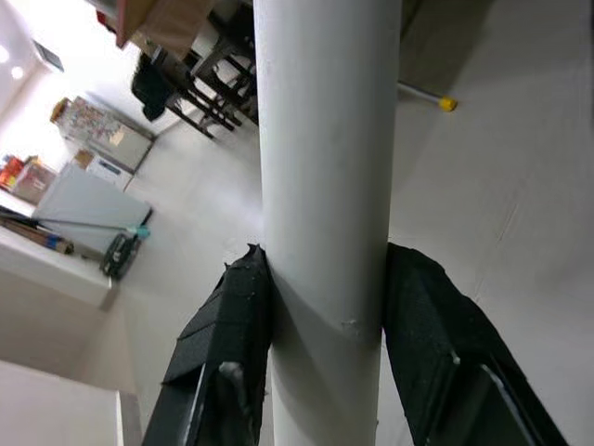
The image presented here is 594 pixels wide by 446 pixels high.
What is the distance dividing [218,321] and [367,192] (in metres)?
0.04

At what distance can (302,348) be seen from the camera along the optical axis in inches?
3.40

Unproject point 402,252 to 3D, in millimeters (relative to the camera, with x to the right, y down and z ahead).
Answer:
(23, 7, 85)

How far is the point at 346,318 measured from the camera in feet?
0.27

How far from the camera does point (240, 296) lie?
73 millimetres

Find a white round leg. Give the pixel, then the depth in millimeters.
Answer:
(325, 159), 75 millimeters

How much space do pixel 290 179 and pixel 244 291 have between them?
0.02 m

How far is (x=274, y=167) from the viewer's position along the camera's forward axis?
80 mm

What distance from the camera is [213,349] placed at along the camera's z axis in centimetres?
6.2

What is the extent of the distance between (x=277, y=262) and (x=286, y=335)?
0.02m

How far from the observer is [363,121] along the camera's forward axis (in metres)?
0.07

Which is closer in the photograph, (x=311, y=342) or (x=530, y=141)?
(x=311, y=342)

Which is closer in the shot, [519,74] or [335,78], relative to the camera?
[335,78]

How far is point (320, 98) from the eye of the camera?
7.2 centimetres

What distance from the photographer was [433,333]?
64 mm

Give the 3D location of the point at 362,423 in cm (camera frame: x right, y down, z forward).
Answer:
(1.6, 5.0, 9.5)

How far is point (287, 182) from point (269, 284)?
0.02 meters
